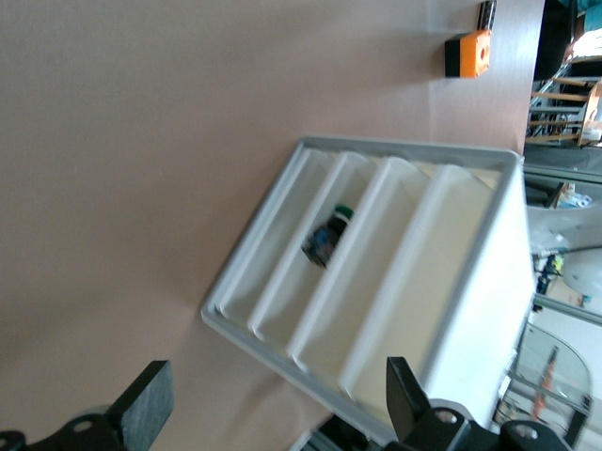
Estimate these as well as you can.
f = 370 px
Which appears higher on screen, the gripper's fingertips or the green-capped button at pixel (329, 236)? the green-capped button at pixel (329, 236)
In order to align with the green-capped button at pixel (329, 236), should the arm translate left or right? right
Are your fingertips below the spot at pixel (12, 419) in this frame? no
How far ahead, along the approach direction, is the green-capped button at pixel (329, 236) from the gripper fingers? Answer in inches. 11.3 inches
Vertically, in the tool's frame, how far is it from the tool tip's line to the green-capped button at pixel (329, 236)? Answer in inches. up 1.1 inches
